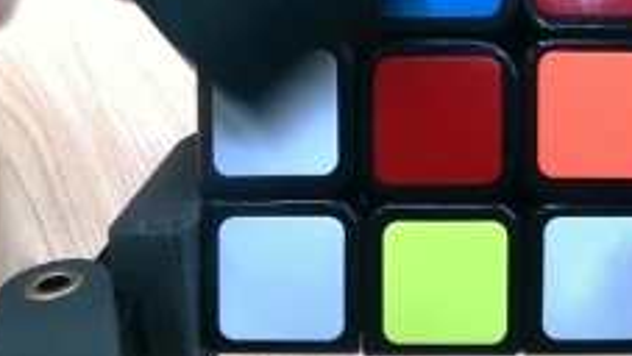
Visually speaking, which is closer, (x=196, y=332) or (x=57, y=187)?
(x=196, y=332)

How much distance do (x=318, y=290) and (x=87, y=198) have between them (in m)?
0.171

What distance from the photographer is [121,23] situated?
13.30 inches

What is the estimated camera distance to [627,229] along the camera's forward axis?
7.5cm

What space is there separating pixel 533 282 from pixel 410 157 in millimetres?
23

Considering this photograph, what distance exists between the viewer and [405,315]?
0.080 metres

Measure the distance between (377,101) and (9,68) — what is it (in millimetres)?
242

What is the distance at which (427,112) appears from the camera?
75 millimetres

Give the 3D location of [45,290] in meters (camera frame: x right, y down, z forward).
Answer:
(-0.029, 0.012, 0.068)

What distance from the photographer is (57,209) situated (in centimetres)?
22.0

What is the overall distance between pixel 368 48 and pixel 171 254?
34 millimetres

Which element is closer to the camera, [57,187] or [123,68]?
[57,187]

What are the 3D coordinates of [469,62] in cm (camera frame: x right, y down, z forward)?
(1.9, -1.4, 7.3)

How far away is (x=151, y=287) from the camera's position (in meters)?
0.074

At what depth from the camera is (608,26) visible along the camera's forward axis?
7.2cm

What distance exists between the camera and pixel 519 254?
0.077m

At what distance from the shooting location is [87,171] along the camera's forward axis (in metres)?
0.240

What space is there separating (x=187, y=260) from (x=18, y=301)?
18 millimetres

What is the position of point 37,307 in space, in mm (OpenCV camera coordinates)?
(-28, 13, 65)

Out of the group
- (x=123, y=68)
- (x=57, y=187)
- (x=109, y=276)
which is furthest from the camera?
(x=123, y=68)

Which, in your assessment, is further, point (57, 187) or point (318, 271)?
point (57, 187)

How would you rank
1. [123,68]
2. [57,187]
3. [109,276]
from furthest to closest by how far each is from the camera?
[123,68] > [57,187] > [109,276]

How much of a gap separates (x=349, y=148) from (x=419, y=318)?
2.4cm
